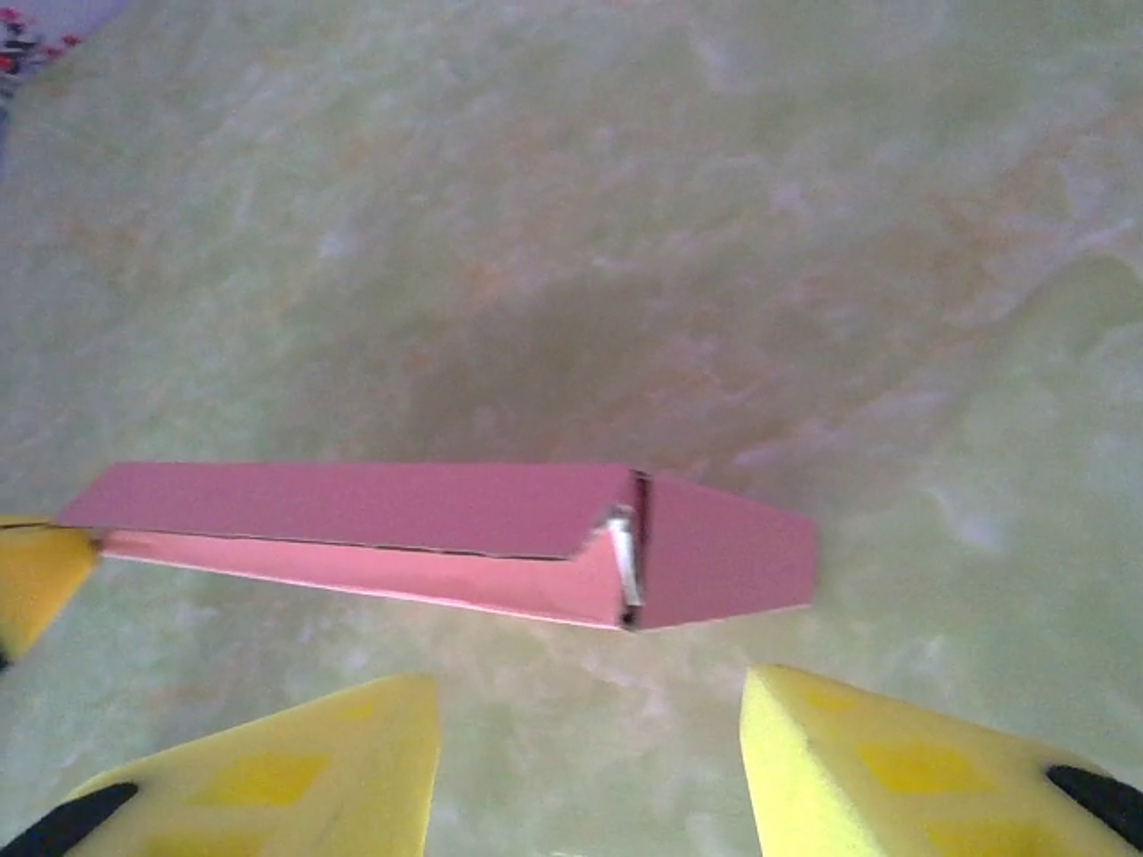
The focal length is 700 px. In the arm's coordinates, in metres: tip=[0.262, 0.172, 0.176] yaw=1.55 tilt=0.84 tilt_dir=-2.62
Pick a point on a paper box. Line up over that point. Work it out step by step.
Paper box: pixel (688, 534)
Where the gripper would land: (840, 643)
Gap right in the picture ≈ -0.007 m
Gap up in the picture ≈ 0.028 m
Picture right, in the arm's axes = (cos(yaw), sin(yaw)) = (cos(1.55), sin(1.55)) = (0.021, 1.000)
Picture up, in the arm's axes = (-sin(yaw), cos(yaw)) = (-1.000, 0.021)
Move = gap right × picture right + gap up × picture up = -0.007 × (0.021, 1.000) + 0.028 × (-1.000, 0.021) = (-0.028, -0.006) m
Target = tip + move = (0.262, 0.172) + (-0.028, -0.006) = (0.234, 0.166) m
Length of the move = √((-0.028)² + (-0.006)²) = 0.029 m
Already lined up (within 0.02 m)? 0.029 ≥ 0.02, so no
